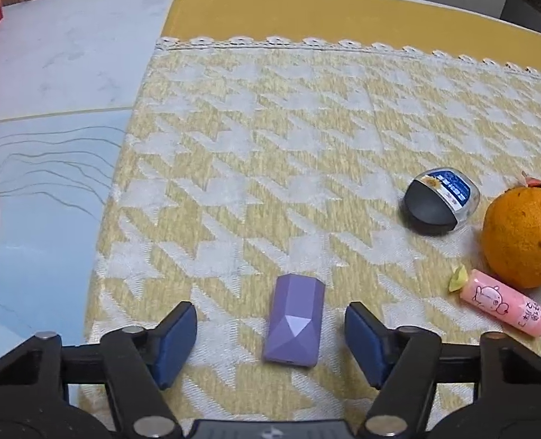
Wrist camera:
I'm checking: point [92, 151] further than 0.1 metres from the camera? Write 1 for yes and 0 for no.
1
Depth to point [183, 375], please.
~0.151 metres
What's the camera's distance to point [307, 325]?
~0.155 metres
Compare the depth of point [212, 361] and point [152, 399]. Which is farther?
point [212, 361]
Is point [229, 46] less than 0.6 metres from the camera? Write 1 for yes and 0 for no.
1
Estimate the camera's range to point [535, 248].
~0.158 metres
